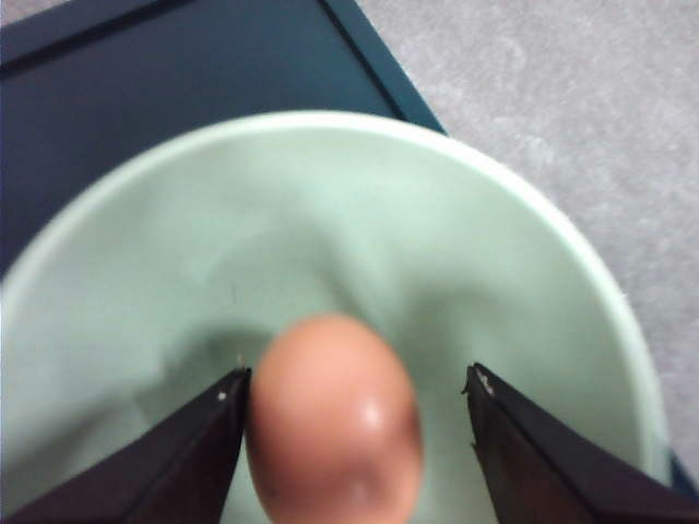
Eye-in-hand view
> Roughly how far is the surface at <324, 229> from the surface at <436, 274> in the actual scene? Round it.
3 cm
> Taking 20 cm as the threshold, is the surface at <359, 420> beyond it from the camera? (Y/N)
N
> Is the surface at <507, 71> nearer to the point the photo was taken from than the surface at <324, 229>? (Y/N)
N
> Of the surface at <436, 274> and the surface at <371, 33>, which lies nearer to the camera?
the surface at <436, 274>
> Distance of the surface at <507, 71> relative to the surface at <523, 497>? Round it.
16 cm
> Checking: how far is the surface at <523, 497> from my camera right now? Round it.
9 cm
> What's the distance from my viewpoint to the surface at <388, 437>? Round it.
10 cm
